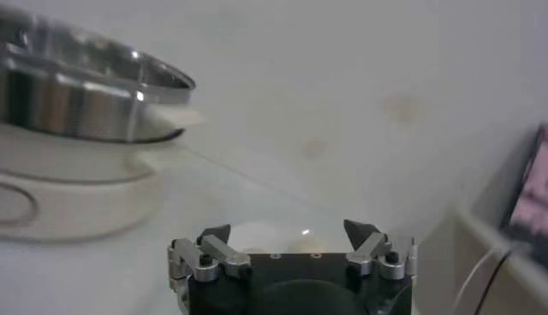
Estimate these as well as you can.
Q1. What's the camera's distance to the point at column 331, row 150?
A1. 685mm

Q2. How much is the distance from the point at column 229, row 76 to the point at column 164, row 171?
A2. 277mm

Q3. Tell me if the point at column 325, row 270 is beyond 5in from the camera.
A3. yes

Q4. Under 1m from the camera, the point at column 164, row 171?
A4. yes

